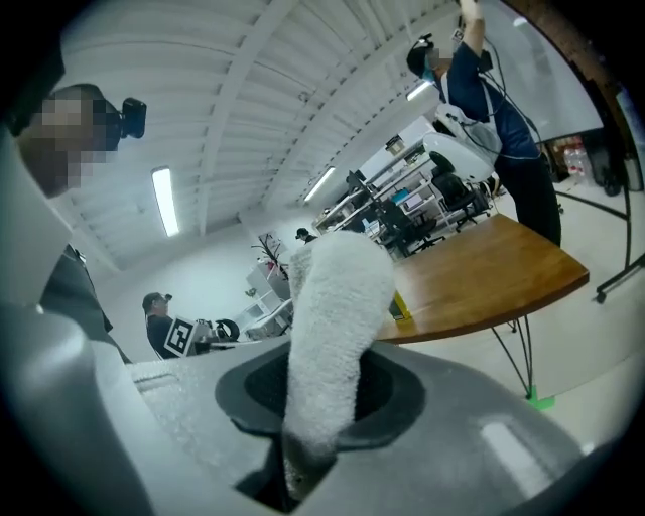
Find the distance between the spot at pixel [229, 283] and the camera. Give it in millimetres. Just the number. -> 2530
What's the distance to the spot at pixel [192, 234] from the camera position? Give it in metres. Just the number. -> 2.445
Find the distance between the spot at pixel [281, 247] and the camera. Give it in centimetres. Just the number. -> 339.4
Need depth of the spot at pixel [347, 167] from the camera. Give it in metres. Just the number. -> 3.815
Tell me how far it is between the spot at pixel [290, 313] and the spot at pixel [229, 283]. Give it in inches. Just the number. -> 50.8
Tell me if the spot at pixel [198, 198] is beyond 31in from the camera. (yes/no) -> Yes
